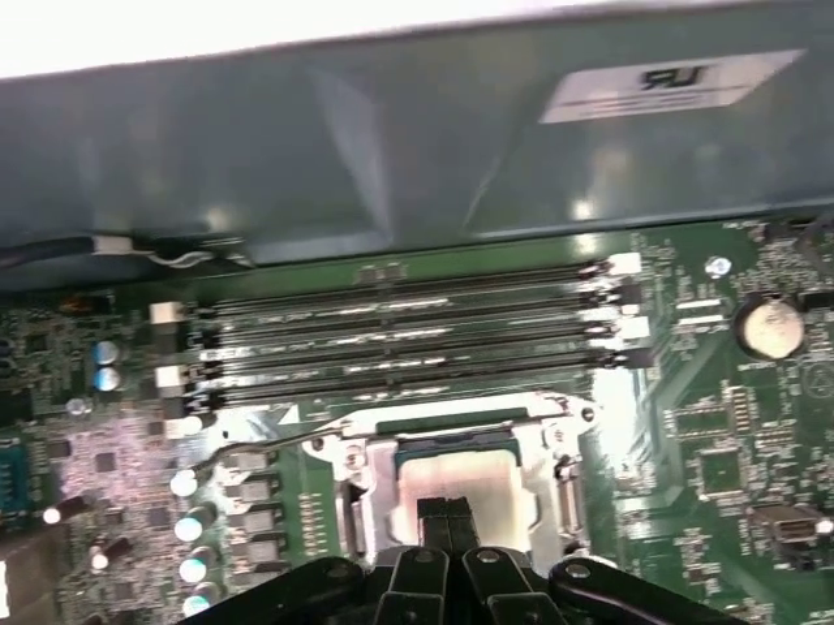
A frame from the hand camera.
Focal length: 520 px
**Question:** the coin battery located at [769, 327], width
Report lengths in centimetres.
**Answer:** 2 centimetres

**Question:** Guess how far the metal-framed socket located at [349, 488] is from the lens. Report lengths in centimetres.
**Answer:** 17 centimetres

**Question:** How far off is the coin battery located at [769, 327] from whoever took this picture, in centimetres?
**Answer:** 18 centimetres

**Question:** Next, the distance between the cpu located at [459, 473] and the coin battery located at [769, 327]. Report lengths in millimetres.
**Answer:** 117 millimetres

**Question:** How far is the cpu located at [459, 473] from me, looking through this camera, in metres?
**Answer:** 0.17 metres

